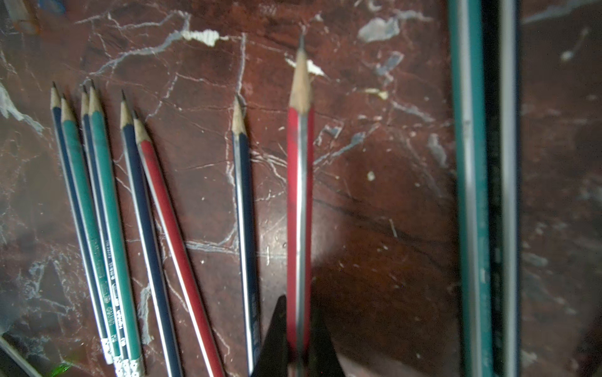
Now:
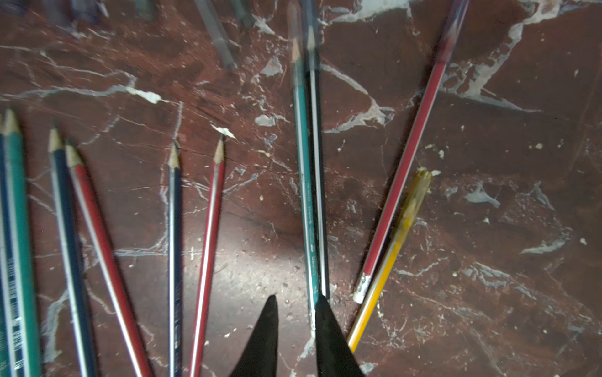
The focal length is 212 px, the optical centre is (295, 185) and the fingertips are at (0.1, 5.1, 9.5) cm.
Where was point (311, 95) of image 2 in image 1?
out of view
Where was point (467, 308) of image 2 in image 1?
out of view
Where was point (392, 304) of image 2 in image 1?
out of view
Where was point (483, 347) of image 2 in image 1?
out of view
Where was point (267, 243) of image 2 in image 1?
[382, 253]
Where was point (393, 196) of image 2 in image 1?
out of view
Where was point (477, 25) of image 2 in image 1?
out of view
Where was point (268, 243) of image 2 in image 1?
[383, 255]
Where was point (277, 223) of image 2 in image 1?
[401, 220]
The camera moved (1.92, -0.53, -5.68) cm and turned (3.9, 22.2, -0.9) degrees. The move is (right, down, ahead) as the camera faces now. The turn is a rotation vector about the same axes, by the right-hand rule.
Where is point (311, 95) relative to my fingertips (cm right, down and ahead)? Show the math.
In image 1: out of view, so can't triangulate
Depth by eye ≈ 13.3 cm
Right of the camera ≈ 1.0 cm
Down from the camera ≈ -5.3 cm
From the fingertips = (right, down, depth) - fingertips = (1.0, -5.3, 13.3) - (0.1, 5.1, 9.5) = (0.9, -10.4, 3.8) cm
Would the fingertips close on that exact spot? no
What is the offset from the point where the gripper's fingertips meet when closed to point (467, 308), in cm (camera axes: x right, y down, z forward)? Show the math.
In image 1: out of view, so can't triangulate
Depth by eye ≈ 15.4 cm
Right of the camera ≈ 12.5 cm
Down from the camera ≈ 8.4 cm
From the fingertips = (right, down, depth) - fingertips = (12.5, 8.4, 15.4) - (0.1, 5.1, 9.5) = (12.4, 3.3, 5.9) cm
Would the fingertips close on that exact spot? no
